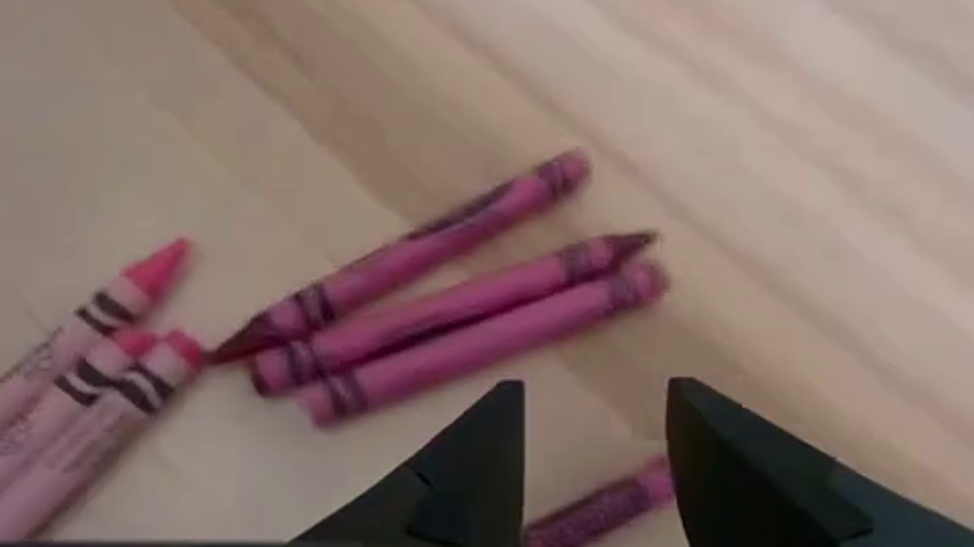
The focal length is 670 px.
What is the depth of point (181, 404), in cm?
13.1
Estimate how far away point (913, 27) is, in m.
0.20
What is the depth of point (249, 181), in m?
0.15
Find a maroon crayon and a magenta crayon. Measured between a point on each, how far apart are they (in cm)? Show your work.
Maroon crayon: pixel (292, 365), depth ~ 13.1 cm
Magenta crayon: pixel (519, 199), depth ~ 15.6 cm
Gap across the image ~ 5.7 cm
Depth gap = 15.6 - 13.1 = 2.5 cm
Straight-line distance = sqrt(gap across the image**2 + depth gap**2) = sqrt(5.7**2 + 2.5**2) = 6.2 cm
